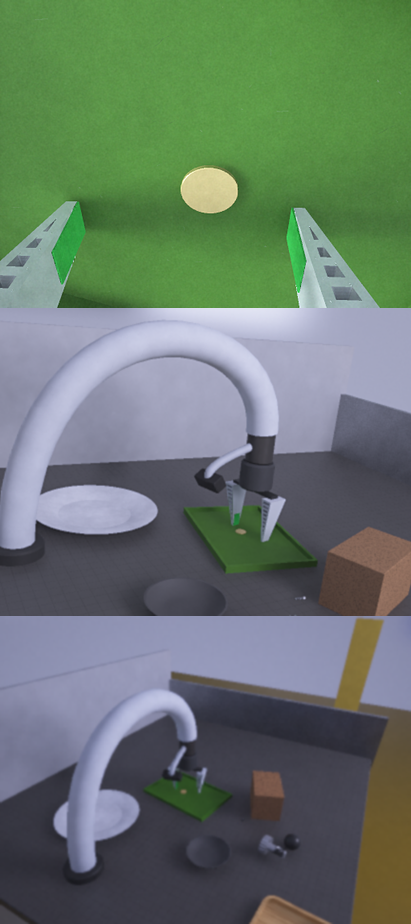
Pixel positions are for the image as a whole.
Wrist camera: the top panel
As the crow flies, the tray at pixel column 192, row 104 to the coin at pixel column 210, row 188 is 3 centimeters.
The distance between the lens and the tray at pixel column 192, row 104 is 11 centimeters.
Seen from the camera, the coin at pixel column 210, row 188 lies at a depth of 12 centimeters.
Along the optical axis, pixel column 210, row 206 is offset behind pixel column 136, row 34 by 3 centimeters.
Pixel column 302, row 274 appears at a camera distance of 11 centimeters.
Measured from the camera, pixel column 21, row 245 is 11 centimeters away.
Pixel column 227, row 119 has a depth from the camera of 11 centimeters.
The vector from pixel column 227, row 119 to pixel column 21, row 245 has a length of 7 centimeters.
